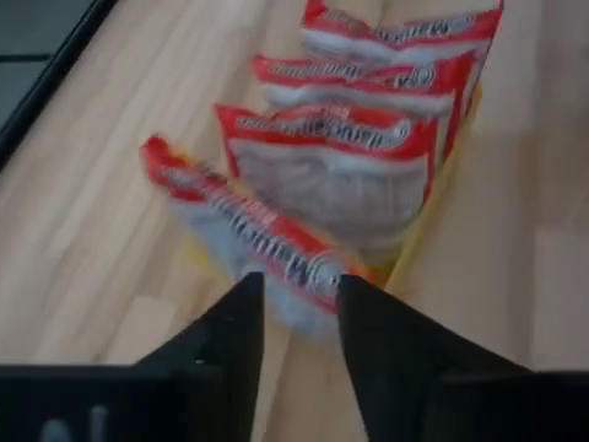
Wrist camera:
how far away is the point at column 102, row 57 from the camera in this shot The depth is 20.5 inches.
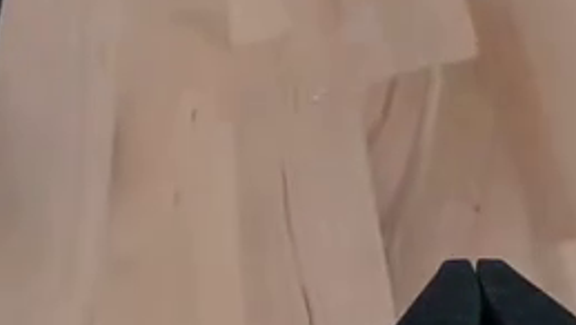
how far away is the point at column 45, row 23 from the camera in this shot The depth is 12.8 inches.
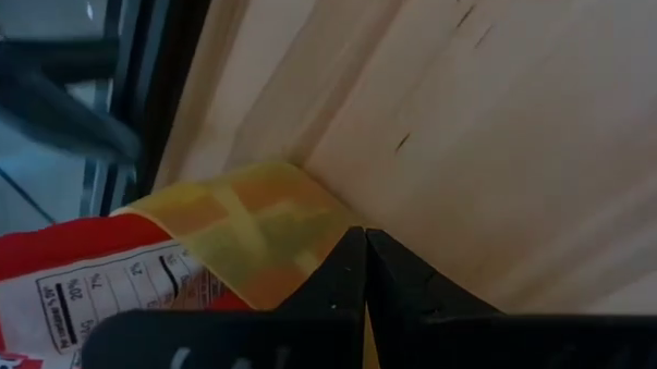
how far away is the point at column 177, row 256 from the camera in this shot The depth is 4.7 inches.
